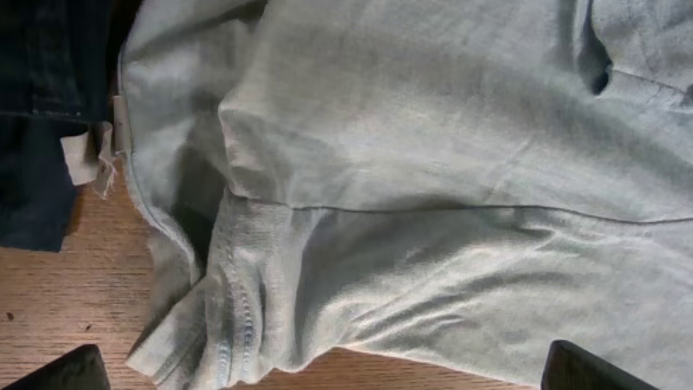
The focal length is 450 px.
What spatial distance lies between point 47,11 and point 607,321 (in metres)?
0.216

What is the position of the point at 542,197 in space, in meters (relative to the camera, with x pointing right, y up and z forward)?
(0.069, -0.001, 0.162)

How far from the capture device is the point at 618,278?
6.97 inches

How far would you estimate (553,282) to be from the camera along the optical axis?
0.570ft

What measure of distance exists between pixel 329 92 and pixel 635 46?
9.5cm

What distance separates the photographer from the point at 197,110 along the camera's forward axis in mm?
141

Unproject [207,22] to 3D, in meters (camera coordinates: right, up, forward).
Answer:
(-0.041, 0.051, 0.132)

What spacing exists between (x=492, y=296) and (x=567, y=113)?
71 mm

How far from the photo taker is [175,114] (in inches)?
5.53

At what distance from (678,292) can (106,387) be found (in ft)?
0.669

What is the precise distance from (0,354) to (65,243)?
0.207 ft

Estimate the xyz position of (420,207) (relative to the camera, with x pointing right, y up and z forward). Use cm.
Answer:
(2.6, -0.5, 16.2)

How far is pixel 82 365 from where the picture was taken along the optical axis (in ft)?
0.273

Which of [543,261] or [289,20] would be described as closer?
[289,20]

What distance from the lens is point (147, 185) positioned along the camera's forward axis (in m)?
0.145

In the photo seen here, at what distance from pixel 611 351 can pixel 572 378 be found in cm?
12.8

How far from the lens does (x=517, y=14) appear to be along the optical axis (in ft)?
0.446

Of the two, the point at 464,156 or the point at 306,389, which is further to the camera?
the point at 306,389

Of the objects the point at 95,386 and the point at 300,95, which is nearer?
the point at 95,386

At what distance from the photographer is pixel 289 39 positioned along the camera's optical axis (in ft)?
0.426

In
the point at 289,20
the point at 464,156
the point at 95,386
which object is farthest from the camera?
the point at 464,156

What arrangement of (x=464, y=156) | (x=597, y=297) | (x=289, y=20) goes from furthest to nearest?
(x=597, y=297)
(x=464, y=156)
(x=289, y=20)

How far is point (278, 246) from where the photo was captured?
6.01 inches
